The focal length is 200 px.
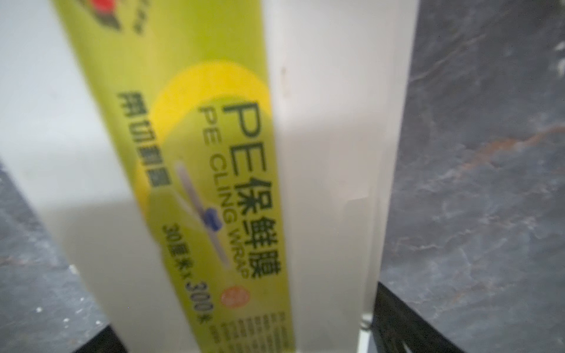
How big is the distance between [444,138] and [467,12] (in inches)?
1.54

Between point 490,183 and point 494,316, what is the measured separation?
0.363 ft

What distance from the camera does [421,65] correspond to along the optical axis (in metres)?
0.069

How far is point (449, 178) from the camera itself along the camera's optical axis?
8.8cm

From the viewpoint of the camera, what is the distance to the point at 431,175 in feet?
0.283

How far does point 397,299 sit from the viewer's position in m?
0.081

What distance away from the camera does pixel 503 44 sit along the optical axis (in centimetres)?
6.8

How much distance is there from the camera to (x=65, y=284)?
8.8 centimetres

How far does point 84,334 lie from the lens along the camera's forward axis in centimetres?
10.1

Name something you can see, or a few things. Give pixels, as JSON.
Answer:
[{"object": "label", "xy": [214, 184]}]

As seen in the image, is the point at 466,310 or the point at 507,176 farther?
the point at 466,310

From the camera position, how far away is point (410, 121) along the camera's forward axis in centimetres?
7.6

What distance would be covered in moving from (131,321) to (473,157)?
137 millimetres

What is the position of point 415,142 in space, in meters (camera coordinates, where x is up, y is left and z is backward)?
(0.013, -0.056, -0.079)

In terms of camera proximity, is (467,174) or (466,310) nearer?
(467,174)

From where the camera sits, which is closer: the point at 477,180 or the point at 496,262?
the point at 477,180

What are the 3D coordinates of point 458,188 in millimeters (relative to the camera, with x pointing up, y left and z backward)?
(-5, -84, -91)
